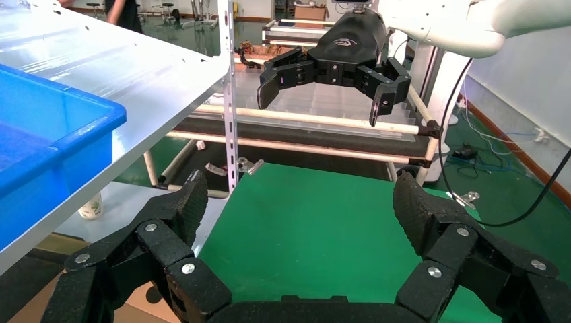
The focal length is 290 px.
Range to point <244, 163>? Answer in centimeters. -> Approx. 80.5 centimeters.
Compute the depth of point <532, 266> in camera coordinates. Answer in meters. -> Approx. 0.092 meters.
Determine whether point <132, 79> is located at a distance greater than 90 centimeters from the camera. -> No.
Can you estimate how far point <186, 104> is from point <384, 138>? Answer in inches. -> Approx. 29.9 inches.
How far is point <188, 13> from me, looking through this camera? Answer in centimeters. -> Approx. 532.9 centimeters.
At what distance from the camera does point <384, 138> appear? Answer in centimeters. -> Approx. 102.4 centimeters.
